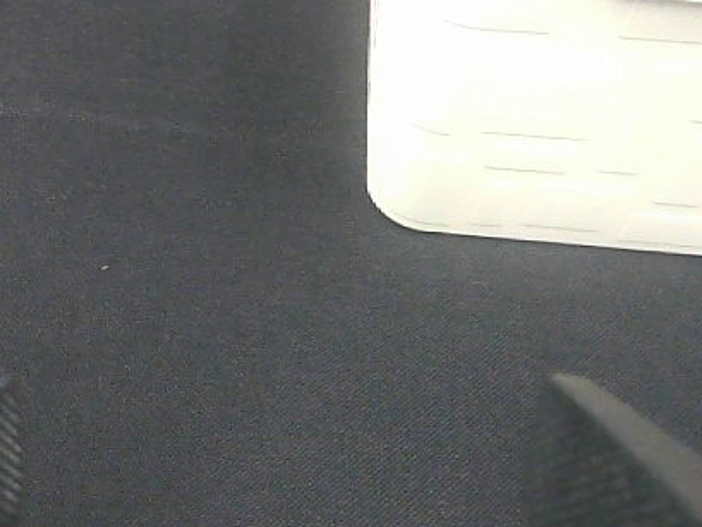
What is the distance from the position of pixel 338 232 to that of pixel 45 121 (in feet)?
0.568

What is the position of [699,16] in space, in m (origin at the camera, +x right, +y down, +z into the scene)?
(0.117, -0.084, 0.300)

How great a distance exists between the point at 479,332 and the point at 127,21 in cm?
28.0

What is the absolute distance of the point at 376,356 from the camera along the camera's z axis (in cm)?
39.9

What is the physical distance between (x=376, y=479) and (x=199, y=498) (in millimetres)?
73

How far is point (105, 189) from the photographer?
43.3 centimetres

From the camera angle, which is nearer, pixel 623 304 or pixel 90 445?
pixel 90 445

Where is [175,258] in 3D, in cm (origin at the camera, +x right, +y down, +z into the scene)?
(-8.6, -0.2, 41.7)

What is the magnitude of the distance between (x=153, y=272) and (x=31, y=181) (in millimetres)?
86

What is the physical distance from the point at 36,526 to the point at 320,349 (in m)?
0.141

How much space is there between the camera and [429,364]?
39.9 cm

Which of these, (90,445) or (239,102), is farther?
(239,102)

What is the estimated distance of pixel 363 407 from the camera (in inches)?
15.12

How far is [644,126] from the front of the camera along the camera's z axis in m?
0.353

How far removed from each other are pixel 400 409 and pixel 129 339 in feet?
0.414

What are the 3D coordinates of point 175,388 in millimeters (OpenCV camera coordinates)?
(-78, 56, 379)

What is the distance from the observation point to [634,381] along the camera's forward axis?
15.99 inches

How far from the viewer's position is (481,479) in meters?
0.371

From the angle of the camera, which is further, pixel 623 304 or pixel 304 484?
pixel 623 304

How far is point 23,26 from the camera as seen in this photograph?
0.493 m

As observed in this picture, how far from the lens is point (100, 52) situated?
19.21 inches
